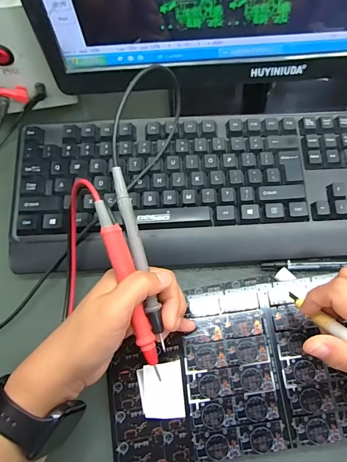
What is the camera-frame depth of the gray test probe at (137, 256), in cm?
26.6
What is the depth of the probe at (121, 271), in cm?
26.2
